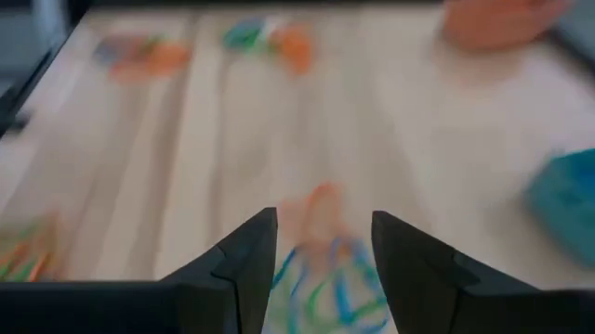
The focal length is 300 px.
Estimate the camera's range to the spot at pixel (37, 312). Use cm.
That's 3.5 cm.
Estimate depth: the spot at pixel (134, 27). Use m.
The depth is 0.456 m.
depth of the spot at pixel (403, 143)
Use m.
The camera is 0.322 m from the spot at pixel (403, 143).
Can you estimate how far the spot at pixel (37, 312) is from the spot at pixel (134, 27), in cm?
Straight line: 53.1 cm.
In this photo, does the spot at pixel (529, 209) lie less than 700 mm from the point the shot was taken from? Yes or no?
yes
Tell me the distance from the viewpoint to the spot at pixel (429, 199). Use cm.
Its depth is about 27.9 cm.
